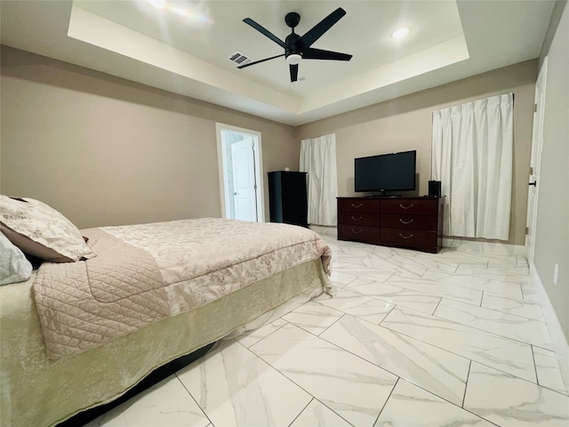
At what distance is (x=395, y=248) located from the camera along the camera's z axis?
132 inches

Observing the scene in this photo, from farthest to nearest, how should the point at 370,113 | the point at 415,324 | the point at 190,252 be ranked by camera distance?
1. the point at 370,113
2. the point at 415,324
3. the point at 190,252

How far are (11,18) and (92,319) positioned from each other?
2.63m

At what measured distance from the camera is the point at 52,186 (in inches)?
90.3

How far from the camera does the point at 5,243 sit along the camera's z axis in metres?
0.82

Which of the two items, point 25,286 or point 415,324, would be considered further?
point 415,324

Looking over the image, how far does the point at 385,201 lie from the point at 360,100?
1.71 meters

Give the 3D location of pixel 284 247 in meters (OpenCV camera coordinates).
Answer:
(0.00, 0.25, 1.60)

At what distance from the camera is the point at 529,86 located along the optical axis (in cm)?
261

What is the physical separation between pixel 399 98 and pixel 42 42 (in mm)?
4363

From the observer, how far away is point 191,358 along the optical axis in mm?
1231

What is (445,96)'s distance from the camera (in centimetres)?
315

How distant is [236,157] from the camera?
4.67 m

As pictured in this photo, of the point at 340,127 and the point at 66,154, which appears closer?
the point at 66,154

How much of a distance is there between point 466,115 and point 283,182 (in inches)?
113

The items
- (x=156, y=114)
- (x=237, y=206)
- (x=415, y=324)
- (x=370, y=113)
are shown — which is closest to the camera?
(x=415, y=324)

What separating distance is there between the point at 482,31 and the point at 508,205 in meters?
1.99

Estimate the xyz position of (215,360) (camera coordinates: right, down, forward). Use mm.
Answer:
(-385, 822, 1238)

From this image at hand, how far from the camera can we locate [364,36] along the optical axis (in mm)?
2529

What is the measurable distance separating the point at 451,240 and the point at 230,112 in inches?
158

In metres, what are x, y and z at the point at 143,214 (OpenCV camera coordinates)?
(-1.84, 0.02, 2.89)

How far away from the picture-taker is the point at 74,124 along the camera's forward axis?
7.86 ft

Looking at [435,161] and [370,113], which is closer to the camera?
[435,161]
